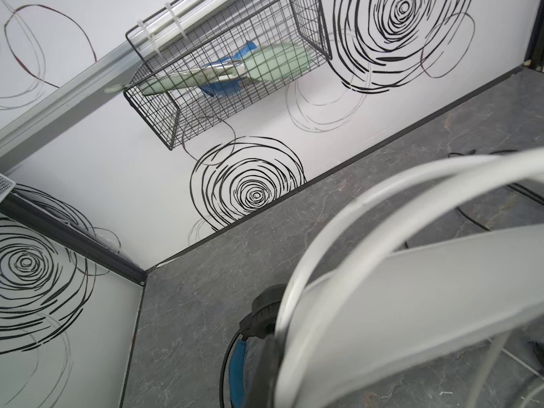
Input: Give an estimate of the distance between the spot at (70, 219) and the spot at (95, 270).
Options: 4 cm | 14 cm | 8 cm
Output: 14 cm
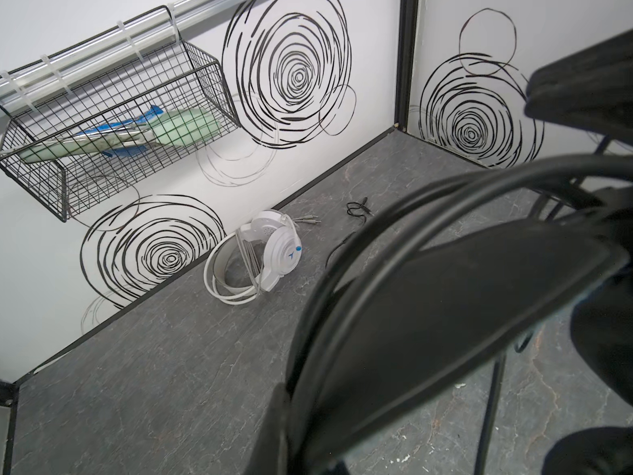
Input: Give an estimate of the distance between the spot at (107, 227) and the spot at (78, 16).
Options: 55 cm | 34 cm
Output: 34 cm
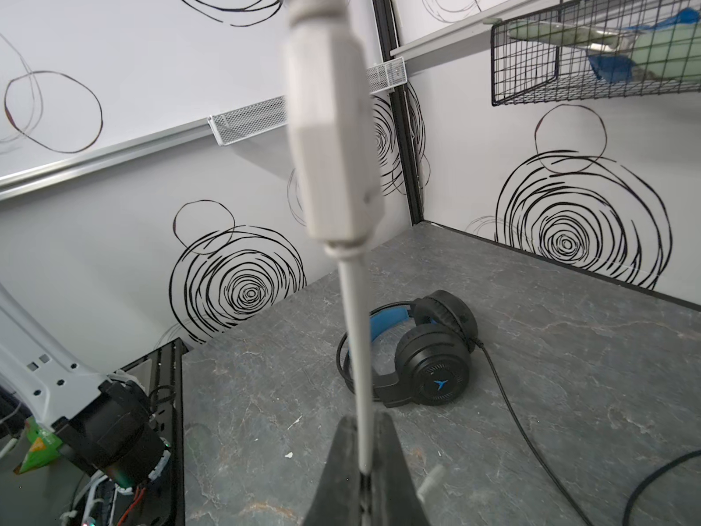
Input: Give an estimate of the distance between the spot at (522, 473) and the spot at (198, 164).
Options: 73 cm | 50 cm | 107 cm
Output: 73 cm
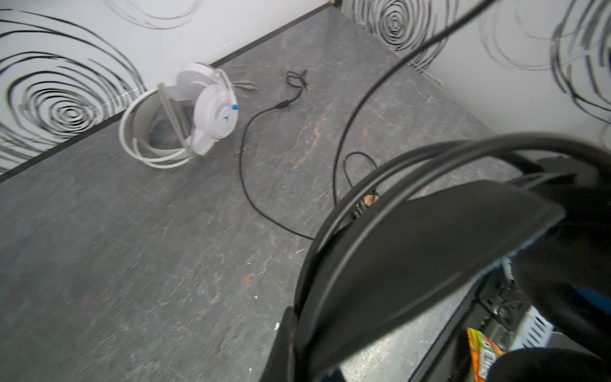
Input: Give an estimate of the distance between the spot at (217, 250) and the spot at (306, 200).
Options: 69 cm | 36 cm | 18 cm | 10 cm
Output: 18 cm
